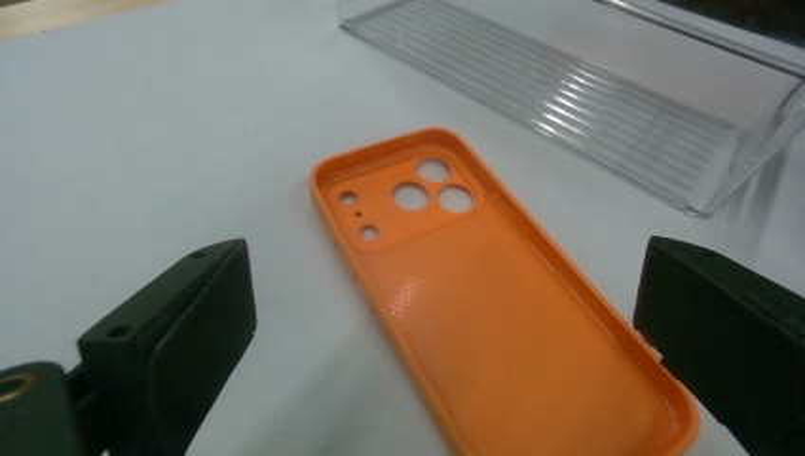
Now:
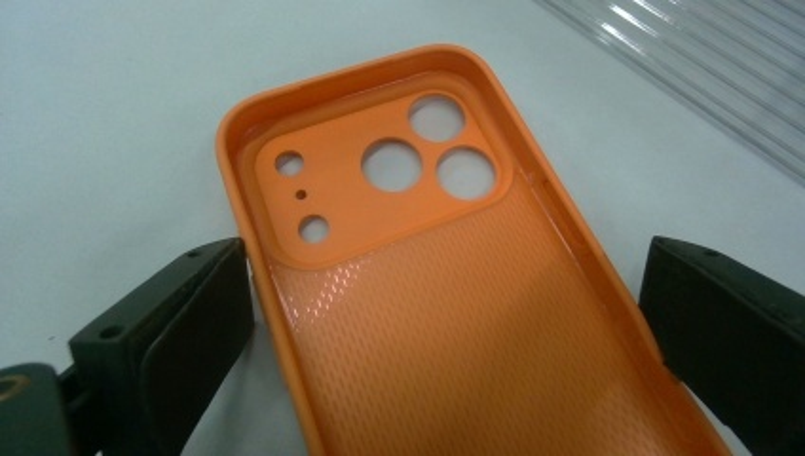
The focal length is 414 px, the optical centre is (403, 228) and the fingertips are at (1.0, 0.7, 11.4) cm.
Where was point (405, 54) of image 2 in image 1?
[412, 133]
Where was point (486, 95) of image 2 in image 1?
[462, 155]
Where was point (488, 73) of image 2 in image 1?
[463, 142]
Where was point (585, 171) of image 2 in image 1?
[526, 194]
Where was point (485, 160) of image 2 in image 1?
[465, 191]
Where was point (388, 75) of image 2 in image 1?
[403, 145]
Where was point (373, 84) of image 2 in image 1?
[392, 152]
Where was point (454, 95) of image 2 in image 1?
[442, 157]
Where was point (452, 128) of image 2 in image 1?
[443, 175]
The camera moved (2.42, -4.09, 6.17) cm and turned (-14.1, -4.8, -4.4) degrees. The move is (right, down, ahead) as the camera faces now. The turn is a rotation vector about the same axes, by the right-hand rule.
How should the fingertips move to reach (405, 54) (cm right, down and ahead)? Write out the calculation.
In image 1: (412, 133)
Lens distortion: small
With the camera's turn undone = (412, 133) rotated by (14.1, 4.8, 4.4) degrees = (462, 18)
Parallax in x = 462 - 405 = 57 px
Pixels from centre = 462 - 403 = 59 px
Depth = (focal length * move right - pixels from centre * move ahead) / parallax = (414 * 2.42 - 59 * 6.17) / 57 = (1001.88 - 364.03) / 57 = 637.85 / 57 = 11.2 cm
Right of the camera = (x - centre x) * depth / focal length = (405 - 403) * 11.2 / 414 = 0.1 cm
Down from the camera = (y - centre y) * depth / focal length = (54 - 228) * 11.2 / 414 = -4.7 cm
Offset = (right, down, depth) - fingertips = (0.1, -4.7, 11.2) - (1.0, 0.7, 11.4) = (-0.9, -5.4, -0.2) cm
Would closing now pinch that exact spot? no
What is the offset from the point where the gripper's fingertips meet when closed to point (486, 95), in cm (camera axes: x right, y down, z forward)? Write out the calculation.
In image 1: (462, 155)
Lens distortion: small
With the camera's turn undone = (462, 155) rotated by (14.1, 4.8, 4.4) degrees = (514, 47)
Parallax in y = 47 - 95 = -48 px
Pixels from centre = 47 - 228 = -181 px
Depth = (focal length * move down - pixels from centre * move ahead) / parallax = (414 * (-4.09) - (-181) * 6.17) / (-48) = (-1693.26 - (-1116.77)) / (-48) = -576.49 / (-48) = 12.0 cm
Right of the camera = (x - centre x) * depth / focal length = (486 - 403) * 12.0 / 414 = 2.4 cm
Down from the camera = (y - centre y) * depth / focal length = (95 - 228) * 12.0 / 414 = -3.9 cm
Offset = (right, down, depth) - fingertips = (2.4, -3.9, 12.0) - (1.0, 0.7, 11.4) = (1.4, -4.6, 0.6) cm
Would closing now pinch that exact spot? no
